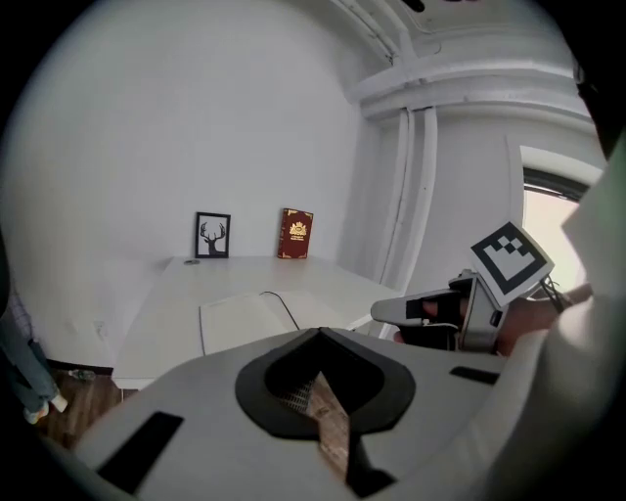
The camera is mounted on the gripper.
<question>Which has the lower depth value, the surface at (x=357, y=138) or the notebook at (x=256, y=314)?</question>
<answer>the notebook at (x=256, y=314)</answer>
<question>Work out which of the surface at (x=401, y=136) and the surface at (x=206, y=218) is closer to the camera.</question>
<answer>the surface at (x=206, y=218)</answer>
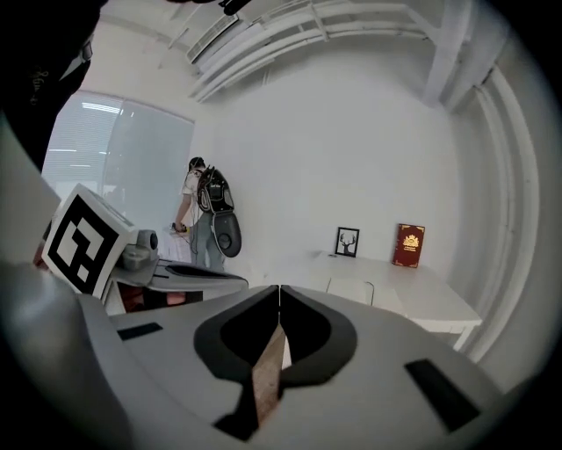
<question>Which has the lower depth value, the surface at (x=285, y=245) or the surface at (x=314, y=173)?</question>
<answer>the surface at (x=314, y=173)</answer>
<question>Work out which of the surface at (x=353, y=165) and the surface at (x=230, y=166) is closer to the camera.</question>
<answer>the surface at (x=353, y=165)</answer>
